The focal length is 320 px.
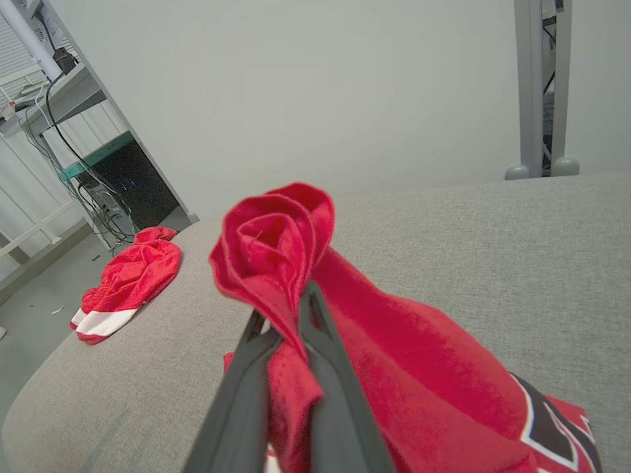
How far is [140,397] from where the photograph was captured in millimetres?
295

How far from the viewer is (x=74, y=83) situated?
996 mm

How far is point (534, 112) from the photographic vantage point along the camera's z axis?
0.57 metres

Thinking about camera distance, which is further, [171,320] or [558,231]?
[171,320]

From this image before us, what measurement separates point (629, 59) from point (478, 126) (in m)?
0.20

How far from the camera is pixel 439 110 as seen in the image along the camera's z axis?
0.62 m

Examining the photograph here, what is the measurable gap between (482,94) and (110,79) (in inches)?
36.52

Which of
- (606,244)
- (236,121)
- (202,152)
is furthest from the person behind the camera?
(202,152)

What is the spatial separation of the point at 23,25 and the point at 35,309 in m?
1.36

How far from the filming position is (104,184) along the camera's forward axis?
156.6cm

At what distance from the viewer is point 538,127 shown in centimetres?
58.5

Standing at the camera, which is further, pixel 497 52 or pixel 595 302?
pixel 497 52

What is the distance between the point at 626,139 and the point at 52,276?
2559 millimetres

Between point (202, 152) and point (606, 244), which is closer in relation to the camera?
point (606, 244)

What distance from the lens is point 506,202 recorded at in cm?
35.0

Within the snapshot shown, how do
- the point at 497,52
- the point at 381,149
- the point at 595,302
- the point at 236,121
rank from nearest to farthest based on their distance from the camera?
the point at 595,302 < the point at 497,52 < the point at 381,149 < the point at 236,121

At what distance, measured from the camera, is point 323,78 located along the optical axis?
2.186 feet

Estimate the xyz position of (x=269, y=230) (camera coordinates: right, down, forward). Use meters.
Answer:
(-0.016, -0.002, 0.111)

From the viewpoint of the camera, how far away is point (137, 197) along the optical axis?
1.78 metres

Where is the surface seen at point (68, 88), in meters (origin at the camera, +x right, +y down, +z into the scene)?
(-0.807, -0.489, 1.014)

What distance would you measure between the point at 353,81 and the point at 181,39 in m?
0.41

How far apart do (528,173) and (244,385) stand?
0.70 meters

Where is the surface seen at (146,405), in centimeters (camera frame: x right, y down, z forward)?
(-16.2, 16.2, 28.4)
